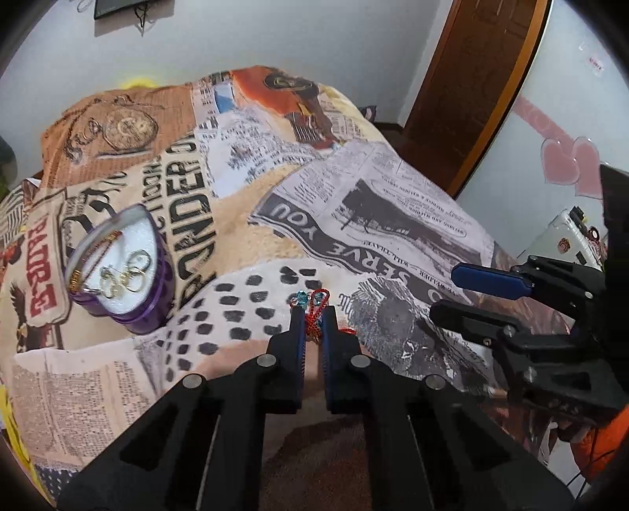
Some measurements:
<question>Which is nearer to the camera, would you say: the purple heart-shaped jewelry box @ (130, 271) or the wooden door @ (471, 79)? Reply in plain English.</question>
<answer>The purple heart-shaped jewelry box is nearer.</answer>
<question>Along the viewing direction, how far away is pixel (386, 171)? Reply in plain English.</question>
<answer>Roughly 31.3 cm.</answer>
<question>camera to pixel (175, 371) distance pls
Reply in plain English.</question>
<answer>It's about 10.5 cm away.</answer>
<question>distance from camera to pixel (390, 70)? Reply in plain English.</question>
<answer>141.5 cm, roughly.</answer>
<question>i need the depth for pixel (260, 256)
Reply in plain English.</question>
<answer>Depth: 15.5 cm.</answer>
